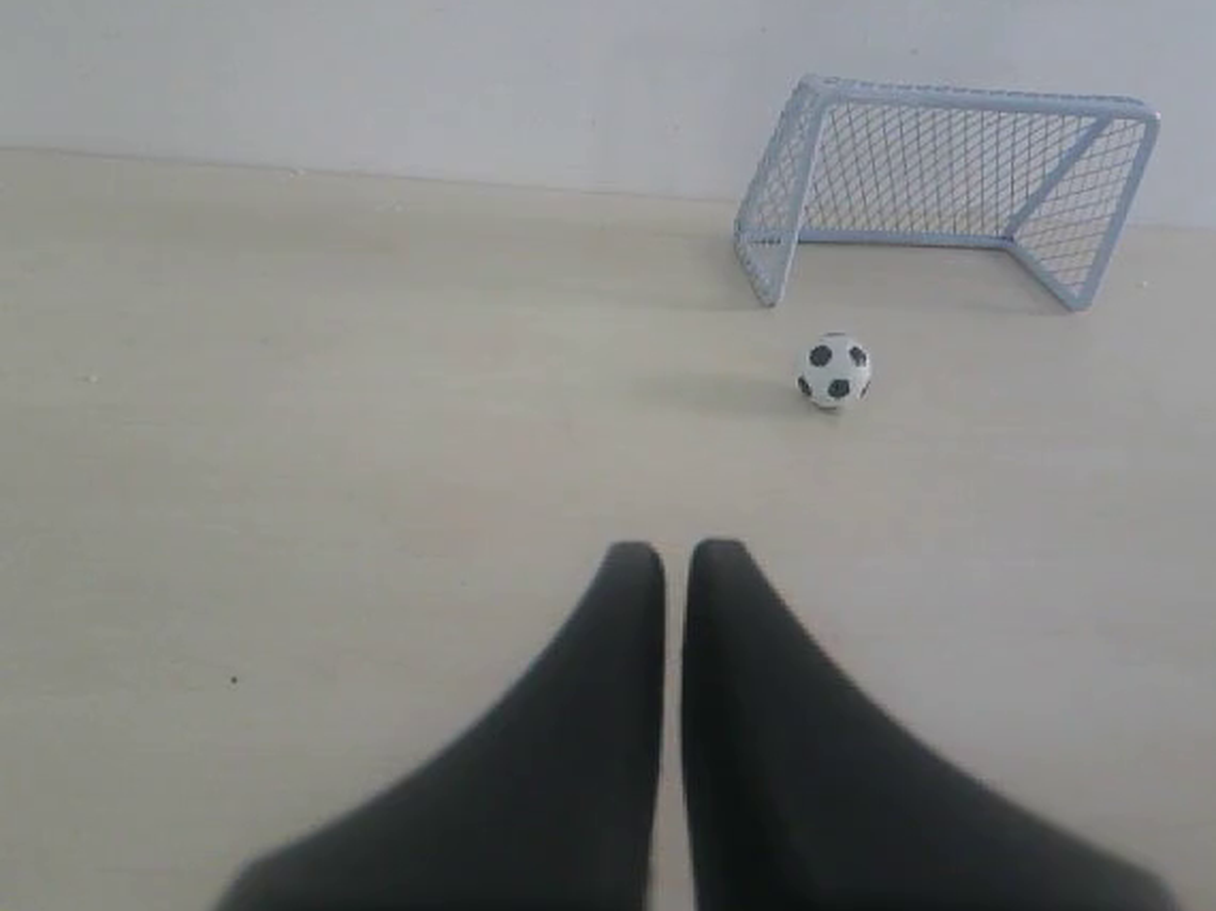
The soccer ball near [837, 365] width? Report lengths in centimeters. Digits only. 3.3
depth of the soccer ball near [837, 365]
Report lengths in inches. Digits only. 19.5
